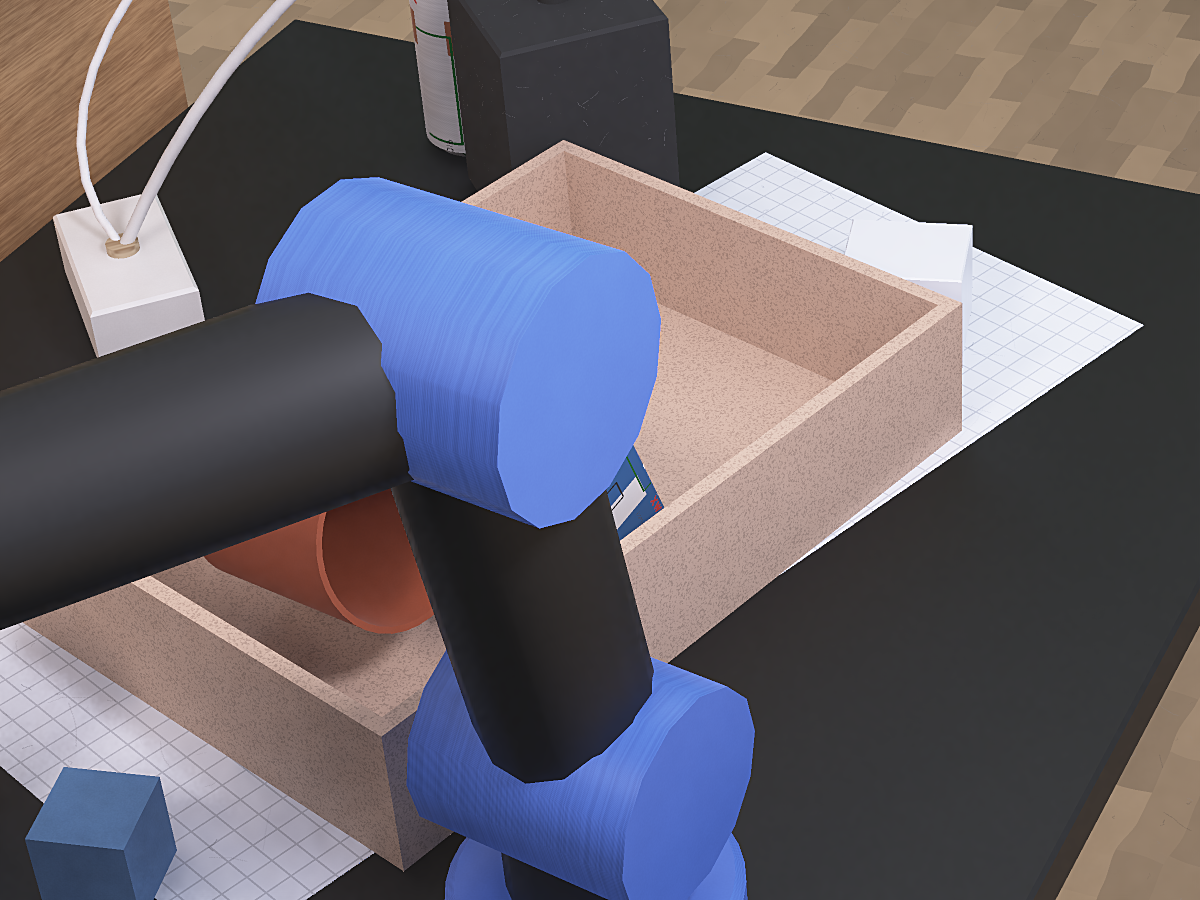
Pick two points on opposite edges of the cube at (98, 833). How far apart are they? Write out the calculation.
True size: about 6.2 cm
Edge pixels: (28, 833), (172, 833)
Apparent size = 172 - 28 = 144 px
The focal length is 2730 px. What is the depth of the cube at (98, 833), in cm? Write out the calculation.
Depth = focal length * true size / apparent size = 2730 * 6.2 / 144 = 117.5 cm
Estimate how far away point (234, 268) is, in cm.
150.2
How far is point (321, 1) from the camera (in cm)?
309.3
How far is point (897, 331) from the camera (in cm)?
131.7
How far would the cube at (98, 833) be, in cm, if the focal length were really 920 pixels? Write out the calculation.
Depth = focal length * true size / apparent size = 920 * 6.2 / 144 = 39.6 cm
